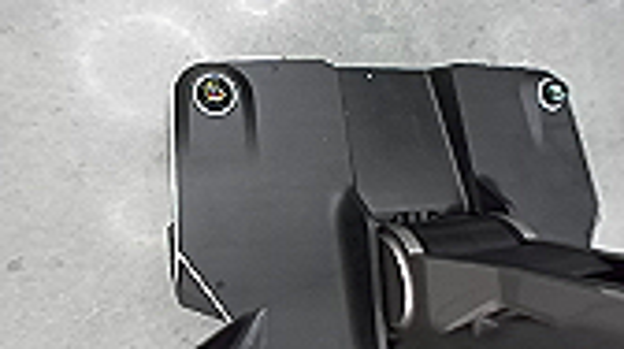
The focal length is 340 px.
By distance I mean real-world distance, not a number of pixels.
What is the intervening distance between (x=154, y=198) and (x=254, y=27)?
43.6 centimetres

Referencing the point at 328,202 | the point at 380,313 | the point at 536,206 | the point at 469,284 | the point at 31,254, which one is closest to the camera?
the point at 469,284

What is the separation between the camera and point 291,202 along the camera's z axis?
1.416 feet

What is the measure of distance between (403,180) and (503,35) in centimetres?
71.0

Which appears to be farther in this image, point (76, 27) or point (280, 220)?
point (76, 27)

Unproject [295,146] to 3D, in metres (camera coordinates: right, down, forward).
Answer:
(-0.022, -0.037, 0.449)

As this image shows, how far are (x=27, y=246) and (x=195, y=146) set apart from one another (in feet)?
1.608

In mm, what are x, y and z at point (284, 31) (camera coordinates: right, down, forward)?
(-64, -331, 780)

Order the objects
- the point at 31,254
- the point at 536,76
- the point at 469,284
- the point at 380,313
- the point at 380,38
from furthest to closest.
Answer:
the point at 380,38
the point at 31,254
the point at 536,76
the point at 380,313
the point at 469,284

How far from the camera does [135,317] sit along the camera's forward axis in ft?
2.213

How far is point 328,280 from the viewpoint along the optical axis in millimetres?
414

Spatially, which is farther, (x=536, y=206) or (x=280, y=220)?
(x=536, y=206)

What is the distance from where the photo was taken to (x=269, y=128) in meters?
0.447

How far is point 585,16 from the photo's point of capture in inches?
40.25

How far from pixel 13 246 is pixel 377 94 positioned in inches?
28.65

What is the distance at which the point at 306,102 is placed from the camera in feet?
1.529

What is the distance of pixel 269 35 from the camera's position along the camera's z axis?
0.771m

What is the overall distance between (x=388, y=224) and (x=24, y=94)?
739 mm

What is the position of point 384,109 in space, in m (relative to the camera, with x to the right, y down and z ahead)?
(0.116, -0.104, 0.540)

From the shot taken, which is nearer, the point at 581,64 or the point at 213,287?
the point at 213,287

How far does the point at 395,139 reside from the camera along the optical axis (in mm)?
528

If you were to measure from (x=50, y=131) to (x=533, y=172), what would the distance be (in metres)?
0.882

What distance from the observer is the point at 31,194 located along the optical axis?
0.651m
